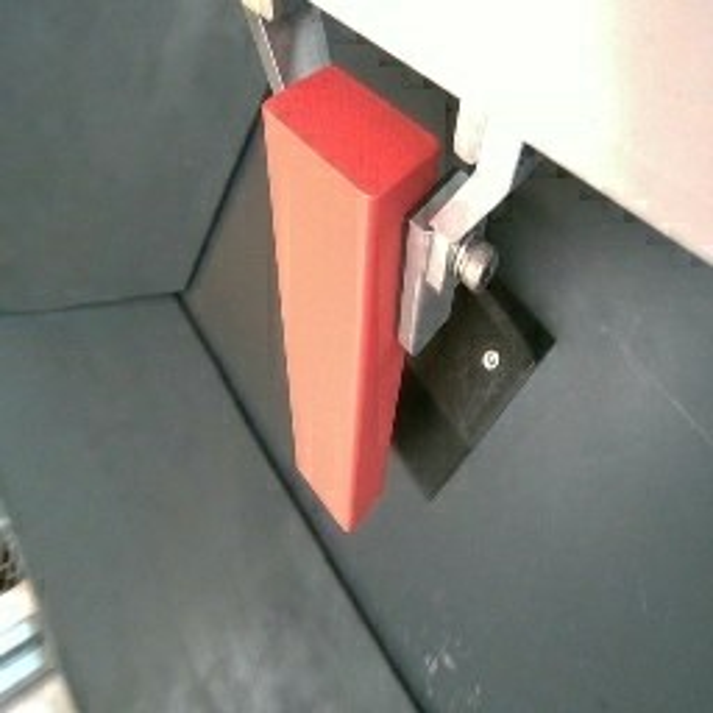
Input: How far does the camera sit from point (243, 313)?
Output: Its depth is about 16.2 inches.
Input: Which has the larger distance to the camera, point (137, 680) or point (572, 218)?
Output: My answer is point (137, 680).
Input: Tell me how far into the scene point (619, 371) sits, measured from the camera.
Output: Depth: 10.0 inches.
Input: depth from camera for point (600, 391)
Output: Around 10.3 inches.
